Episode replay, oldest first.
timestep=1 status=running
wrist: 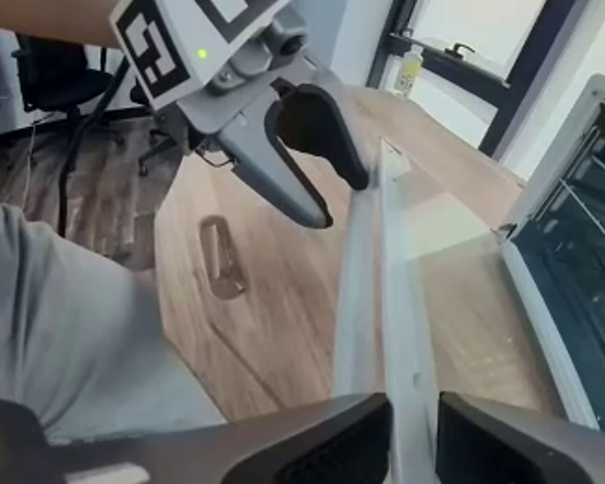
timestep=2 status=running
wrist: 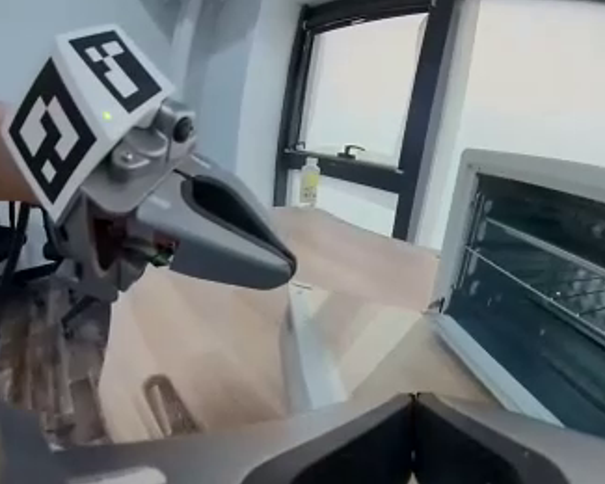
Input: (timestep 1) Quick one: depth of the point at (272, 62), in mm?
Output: 175 millimetres from the camera.
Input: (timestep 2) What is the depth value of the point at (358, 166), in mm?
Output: About 1318 millimetres from the camera.
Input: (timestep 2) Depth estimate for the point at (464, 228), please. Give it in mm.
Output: Close to 323 millimetres.
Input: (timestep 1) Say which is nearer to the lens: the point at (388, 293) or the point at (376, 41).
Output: The point at (388, 293) is closer.
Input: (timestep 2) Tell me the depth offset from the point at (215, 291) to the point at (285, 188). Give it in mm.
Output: Close to 1265 millimetres.
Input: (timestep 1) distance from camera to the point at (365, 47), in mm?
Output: Maybe 1344 millimetres.
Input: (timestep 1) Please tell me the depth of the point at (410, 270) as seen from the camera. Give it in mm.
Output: It's 140 millimetres away.
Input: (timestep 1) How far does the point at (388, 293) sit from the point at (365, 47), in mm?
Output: About 1641 millimetres apart.
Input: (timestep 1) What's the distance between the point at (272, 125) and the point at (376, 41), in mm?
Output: I get 1585 millimetres.
